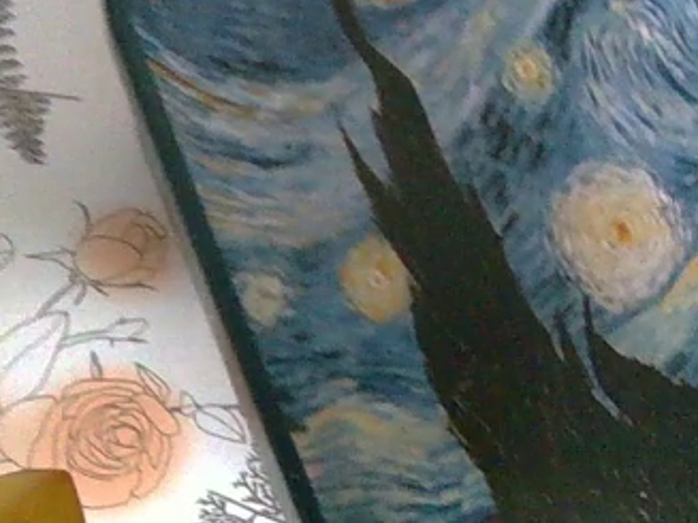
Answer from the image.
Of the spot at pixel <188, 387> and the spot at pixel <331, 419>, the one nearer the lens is the spot at pixel <331, 419>.
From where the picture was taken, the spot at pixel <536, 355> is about 122 mm away.
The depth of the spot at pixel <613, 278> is 126 mm.
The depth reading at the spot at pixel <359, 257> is 118 mm.
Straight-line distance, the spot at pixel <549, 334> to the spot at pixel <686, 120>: 44 mm.
